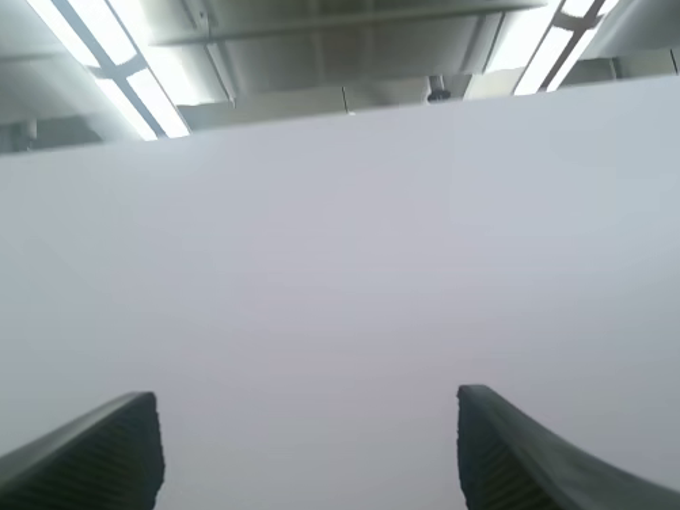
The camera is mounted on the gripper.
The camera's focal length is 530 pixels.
Query: Okay, the spot at pixel (496, 37) versus the spot at pixel (247, 334): which one's closer to the camera? Answer in a sentence.
Result: The spot at pixel (247, 334) is closer.
Query: Given the spot at pixel (261, 404) and the spot at pixel (416, 82), return the one farther from the camera. Answer in a sentence.
Result: My answer is the spot at pixel (416, 82).
Query: The spot at pixel (325, 71) — depth? Answer in a sentence.
Result: The depth is 2.61 meters.
Query: How distant is the spot at pixel (261, 404) from the spot at pixel (325, 71)? Tell me briefly.
Result: roughly 2.35 meters
Query: Find the distance between the spot at pixel (130, 54) and the camera. Answer in a sentence.
Result: It's about 2.05 meters away.
